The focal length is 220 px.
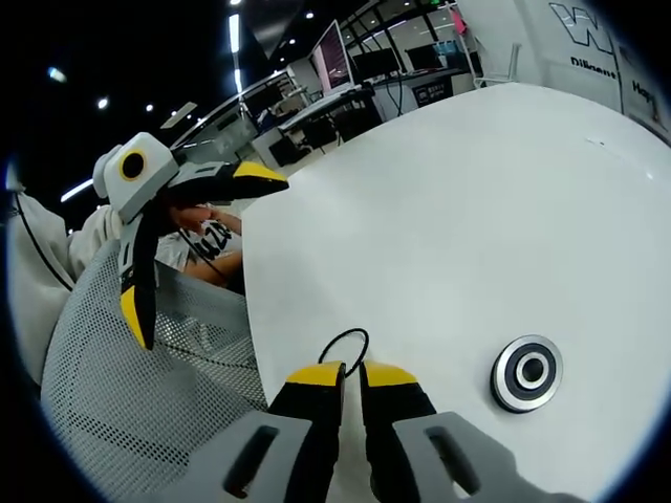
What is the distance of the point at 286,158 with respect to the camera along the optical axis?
11.414 feet

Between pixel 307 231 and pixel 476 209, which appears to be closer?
pixel 476 209

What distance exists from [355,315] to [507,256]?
5.01 inches

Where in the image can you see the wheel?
(527, 372)

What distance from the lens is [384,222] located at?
0.731 ft

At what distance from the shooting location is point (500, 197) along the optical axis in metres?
0.175

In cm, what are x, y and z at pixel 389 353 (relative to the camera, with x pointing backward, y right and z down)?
(-13.3, 2.9, 6.3)

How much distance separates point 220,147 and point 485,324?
5.884 m

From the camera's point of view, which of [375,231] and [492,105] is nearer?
[375,231]

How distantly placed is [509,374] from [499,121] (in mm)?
445

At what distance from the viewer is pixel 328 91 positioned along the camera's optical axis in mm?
665

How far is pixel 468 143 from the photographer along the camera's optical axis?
270mm

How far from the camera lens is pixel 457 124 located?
0.336 m

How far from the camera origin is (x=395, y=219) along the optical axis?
219 millimetres

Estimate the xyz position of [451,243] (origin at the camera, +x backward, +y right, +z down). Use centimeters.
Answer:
(-16.9, 8.8, -1.1)

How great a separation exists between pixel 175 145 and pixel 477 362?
649.4 centimetres

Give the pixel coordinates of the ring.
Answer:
(346, 342)

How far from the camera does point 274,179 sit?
156mm

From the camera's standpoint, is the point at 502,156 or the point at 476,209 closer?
the point at 476,209
